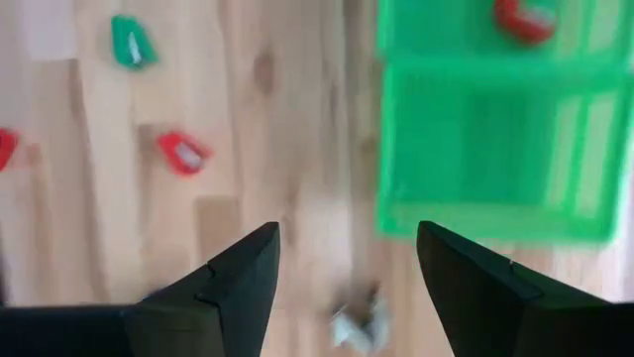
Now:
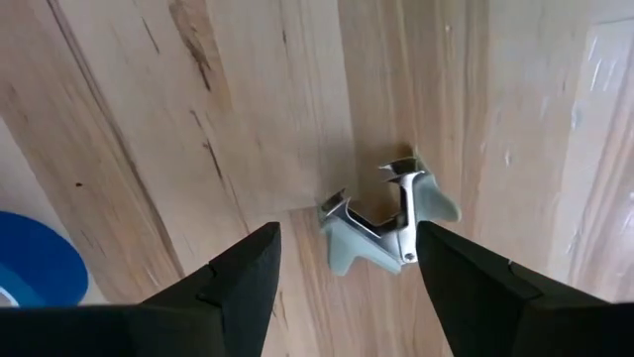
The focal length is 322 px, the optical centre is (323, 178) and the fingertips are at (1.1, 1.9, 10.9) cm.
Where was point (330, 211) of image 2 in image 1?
[337, 314]
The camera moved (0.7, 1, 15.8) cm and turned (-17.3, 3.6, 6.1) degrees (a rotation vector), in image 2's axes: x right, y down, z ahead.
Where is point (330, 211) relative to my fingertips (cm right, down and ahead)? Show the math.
Match in image 1: (337, 314)
Lens distortion: small
Corrected for the turn = (337, 314) rotated by (17.3, -3.6, -6.1) degrees = (325, 209)
Shift in x = 325 − 330 = -5 px, too small to triangulate
Estimated depth ≈ 13.2 cm
Right of the camera = (x − centre x) × depth / focal length = (330 − 323) × 13.2 / 322 = 0.3 cm
Down from the camera = (y − centre y) × depth / focal length = (211 − 178) × 13.2 / 322 = 1.4 cm
Offset = (right, down, depth) − fingertips = (0.3, 1.4, 13.2) − (1.1, 1.9, 10.9) = (-0.8, -0.5, 2.3) cm
Between the fingers? no
